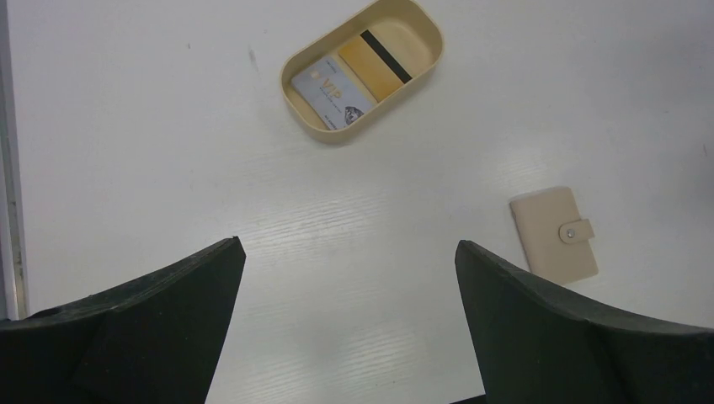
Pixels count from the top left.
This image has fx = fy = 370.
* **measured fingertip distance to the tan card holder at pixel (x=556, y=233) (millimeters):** 356
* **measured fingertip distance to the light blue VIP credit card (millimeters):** 305
